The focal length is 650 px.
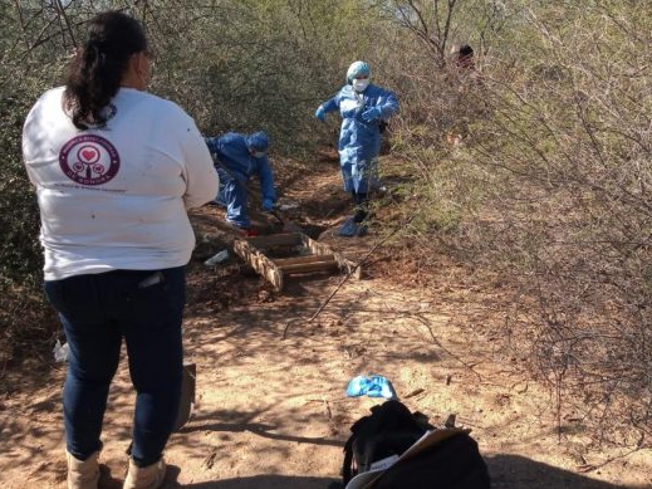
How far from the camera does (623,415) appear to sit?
254cm

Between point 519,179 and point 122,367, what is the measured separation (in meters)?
2.28

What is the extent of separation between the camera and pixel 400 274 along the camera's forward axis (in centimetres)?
469

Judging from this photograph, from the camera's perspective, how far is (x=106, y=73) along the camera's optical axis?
179 centimetres

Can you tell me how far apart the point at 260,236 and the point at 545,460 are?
320 cm

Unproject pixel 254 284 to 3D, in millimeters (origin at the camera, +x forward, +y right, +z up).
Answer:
(4631, -510, -286)

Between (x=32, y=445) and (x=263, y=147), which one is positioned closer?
(x=32, y=445)

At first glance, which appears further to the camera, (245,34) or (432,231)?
(245,34)

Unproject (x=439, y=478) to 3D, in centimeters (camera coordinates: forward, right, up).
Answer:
(202, 35, -73)

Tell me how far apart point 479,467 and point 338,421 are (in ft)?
2.95

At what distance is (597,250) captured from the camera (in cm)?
260

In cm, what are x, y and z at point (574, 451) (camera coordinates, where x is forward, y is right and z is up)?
(263, 101, -84)

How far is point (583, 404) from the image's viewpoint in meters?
2.83

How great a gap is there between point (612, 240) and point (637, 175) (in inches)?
11.1

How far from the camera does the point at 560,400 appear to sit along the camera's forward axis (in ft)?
9.47

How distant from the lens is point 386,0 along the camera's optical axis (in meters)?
8.98

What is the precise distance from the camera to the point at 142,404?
207 cm

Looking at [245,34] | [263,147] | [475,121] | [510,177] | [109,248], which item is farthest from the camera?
[245,34]

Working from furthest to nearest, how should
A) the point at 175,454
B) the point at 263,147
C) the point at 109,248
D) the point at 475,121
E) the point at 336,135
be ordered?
1. the point at 336,135
2. the point at 263,147
3. the point at 475,121
4. the point at 175,454
5. the point at 109,248

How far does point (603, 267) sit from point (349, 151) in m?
3.70

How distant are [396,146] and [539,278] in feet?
8.76

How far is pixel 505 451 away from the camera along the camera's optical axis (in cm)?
266
